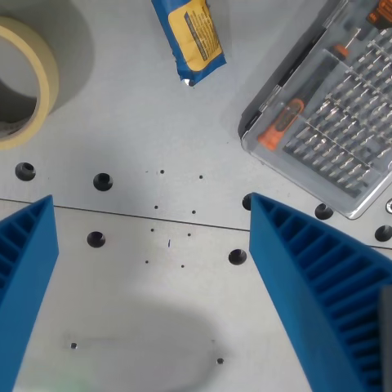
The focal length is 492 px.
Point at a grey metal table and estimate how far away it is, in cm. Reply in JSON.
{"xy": [154, 147], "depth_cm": 44.0}
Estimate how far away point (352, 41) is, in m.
0.389
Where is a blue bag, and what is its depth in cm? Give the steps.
Pixel: (191, 39)
Opposite edges: (170, 43), (214, 27)
Size in the image = √((214 − 170)² + (43 − 27)²) = 47 px
True size ≈ 3.5 cm
Distance from the camera = focal length × true size / size in the image = 492 × 3.5 / 47 = 36.6 cm
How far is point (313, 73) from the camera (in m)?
0.400
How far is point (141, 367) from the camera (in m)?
0.540
